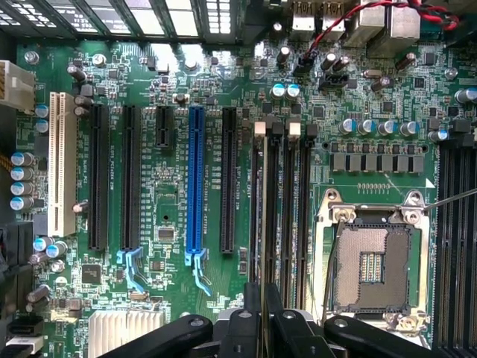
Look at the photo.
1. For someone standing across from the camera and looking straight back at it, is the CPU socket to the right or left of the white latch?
left
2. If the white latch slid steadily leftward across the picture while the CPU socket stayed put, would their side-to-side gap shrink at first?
no
